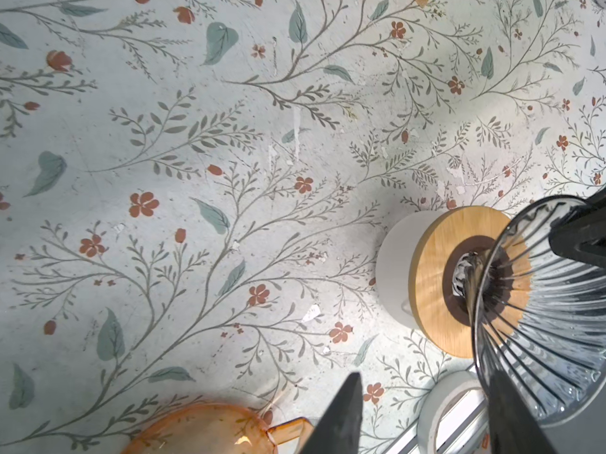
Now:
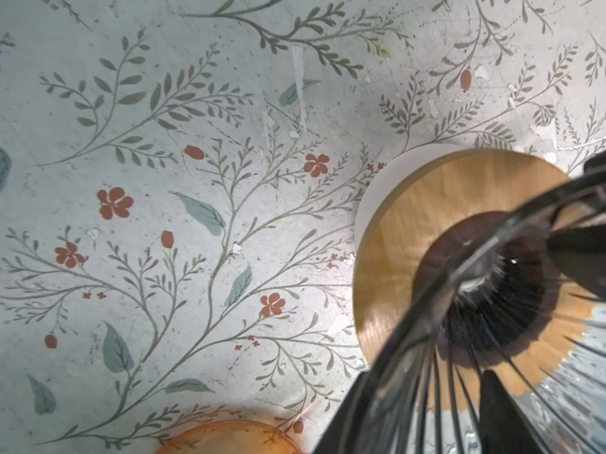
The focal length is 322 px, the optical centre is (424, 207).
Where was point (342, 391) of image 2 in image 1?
[310, 378]
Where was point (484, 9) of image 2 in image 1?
[414, 97]
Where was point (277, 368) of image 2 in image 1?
[256, 355]
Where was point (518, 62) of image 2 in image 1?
[436, 128]
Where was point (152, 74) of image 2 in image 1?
[194, 115]
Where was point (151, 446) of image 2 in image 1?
[120, 445]
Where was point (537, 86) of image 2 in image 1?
[449, 143]
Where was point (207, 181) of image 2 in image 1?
[221, 191]
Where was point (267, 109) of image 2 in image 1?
[273, 144]
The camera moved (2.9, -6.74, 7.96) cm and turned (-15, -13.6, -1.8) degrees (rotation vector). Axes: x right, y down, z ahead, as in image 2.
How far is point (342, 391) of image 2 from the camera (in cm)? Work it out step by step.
Same point in image 1: (310, 378)
Lens distortion: small, but non-square pixels can throw off triangulation
Depth by eye ~ 22.9 cm
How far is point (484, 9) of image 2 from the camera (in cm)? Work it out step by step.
Same point in image 1: (414, 97)
Lens distortion: small, but non-square pixels can throw off triangulation
Depth by eye ~ 19.0 cm
